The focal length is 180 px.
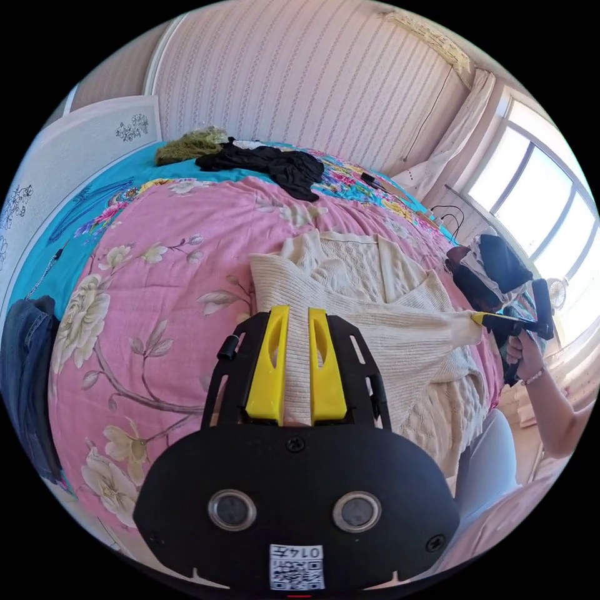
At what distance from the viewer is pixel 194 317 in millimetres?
228

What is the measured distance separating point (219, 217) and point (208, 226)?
4.2cm

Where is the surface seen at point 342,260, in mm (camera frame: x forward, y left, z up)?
(416, -96, 110)

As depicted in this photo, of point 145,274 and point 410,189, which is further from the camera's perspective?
point 410,189

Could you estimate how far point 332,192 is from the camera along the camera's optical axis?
2.321 ft

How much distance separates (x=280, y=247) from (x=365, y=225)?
1.124ft

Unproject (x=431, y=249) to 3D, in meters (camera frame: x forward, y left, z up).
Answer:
(0.660, -0.592, 0.257)

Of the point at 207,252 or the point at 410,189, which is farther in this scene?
the point at 410,189

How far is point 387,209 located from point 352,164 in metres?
1.073

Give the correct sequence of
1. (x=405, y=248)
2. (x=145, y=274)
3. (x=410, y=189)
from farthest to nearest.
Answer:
(x=410, y=189), (x=405, y=248), (x=145, y=274)

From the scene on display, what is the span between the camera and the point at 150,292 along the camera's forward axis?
22.9cm

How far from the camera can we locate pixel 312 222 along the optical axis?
0.470 m

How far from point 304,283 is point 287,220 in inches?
9.60

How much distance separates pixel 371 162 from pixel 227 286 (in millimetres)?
2238

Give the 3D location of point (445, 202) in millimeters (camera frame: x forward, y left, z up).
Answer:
(1495, -1734, 1256)

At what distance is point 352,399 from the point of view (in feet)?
0.213

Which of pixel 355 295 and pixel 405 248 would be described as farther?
pixel 405 248

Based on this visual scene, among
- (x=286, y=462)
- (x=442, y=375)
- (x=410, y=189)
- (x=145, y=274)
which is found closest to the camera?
(x=286, y=462)

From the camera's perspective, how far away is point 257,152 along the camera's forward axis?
71.3cm

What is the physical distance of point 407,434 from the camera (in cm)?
20.8

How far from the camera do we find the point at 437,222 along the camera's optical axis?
101.7 centimetres

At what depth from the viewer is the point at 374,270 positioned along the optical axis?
1.386 feet

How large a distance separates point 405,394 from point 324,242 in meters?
0.385
